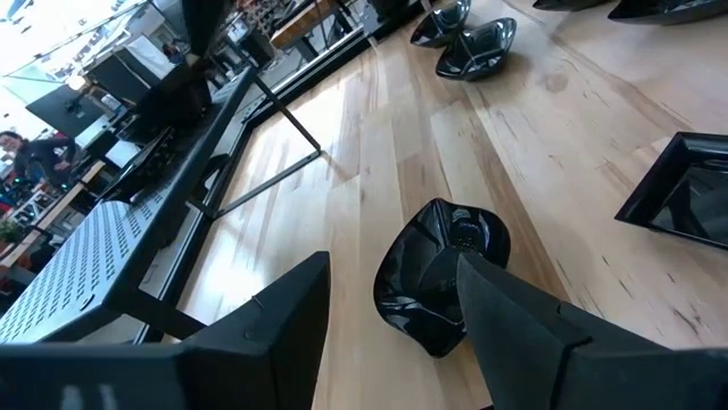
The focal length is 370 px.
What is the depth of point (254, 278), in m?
0.394
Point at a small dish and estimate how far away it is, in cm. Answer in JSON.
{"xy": [473, 56], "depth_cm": 38.9}
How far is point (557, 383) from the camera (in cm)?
6.2
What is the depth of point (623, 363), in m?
0.048
